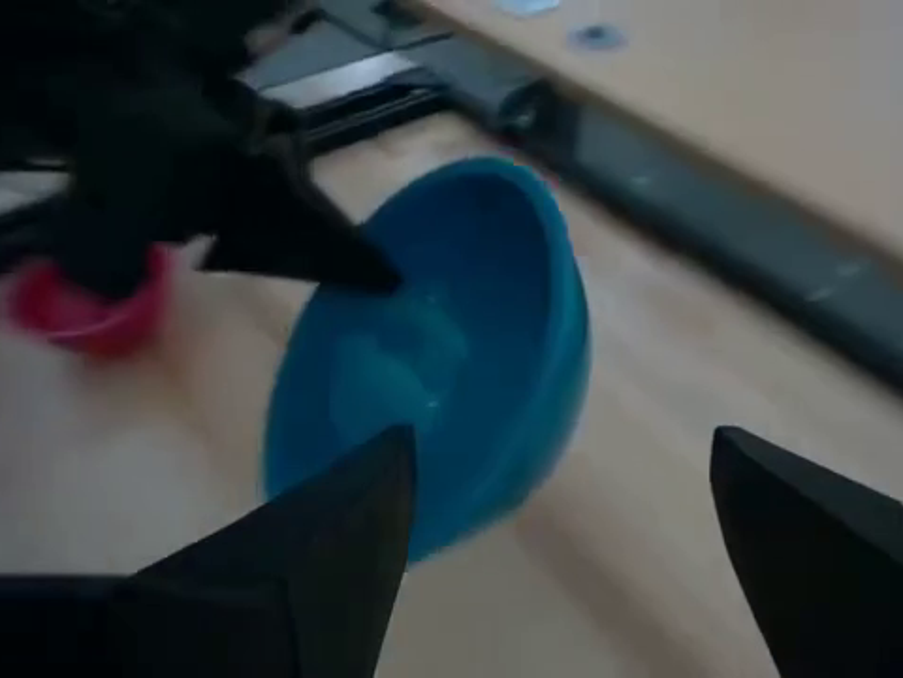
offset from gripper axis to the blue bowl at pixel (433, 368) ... Left by 3.9 centimeters / down by 4.5 centimeters.
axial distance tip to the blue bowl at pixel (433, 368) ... 14.0 centimeters.
